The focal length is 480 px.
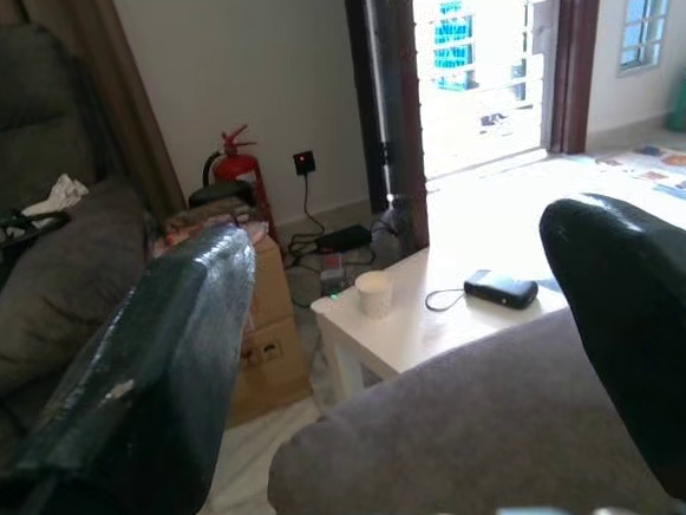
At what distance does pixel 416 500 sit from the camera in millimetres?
326

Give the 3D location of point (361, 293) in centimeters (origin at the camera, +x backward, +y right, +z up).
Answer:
(-85.5, 3.4, -6.4)

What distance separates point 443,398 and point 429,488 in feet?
0.256

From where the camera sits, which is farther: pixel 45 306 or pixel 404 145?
pixel 404 145

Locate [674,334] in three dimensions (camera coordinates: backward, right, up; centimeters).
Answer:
(-6.6, 4.6, -1.1)

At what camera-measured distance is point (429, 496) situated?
0.327 metres

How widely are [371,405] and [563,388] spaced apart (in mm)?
157

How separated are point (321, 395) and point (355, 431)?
81.5cm

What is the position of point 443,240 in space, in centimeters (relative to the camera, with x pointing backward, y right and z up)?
(-104.5, 22.1, 3.8)

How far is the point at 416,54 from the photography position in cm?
87.6

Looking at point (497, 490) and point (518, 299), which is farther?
point (518, 299)

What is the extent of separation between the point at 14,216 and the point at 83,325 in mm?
444

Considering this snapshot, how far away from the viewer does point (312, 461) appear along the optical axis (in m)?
0.374

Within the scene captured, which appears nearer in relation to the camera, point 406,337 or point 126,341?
point 126,341

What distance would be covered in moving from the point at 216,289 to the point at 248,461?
3.536 ft

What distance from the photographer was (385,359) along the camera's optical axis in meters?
0.769

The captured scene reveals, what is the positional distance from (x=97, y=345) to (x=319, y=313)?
2.780ft

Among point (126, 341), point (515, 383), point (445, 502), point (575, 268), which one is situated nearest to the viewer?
point (126, 341)

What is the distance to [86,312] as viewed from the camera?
2.252 ft

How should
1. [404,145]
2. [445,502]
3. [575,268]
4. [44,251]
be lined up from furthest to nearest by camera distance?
[404,145], [44,251], [445,502], [575,268]

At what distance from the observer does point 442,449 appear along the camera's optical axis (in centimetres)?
35.1

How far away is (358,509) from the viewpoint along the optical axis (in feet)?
1.083

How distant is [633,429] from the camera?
7.9 centimetres
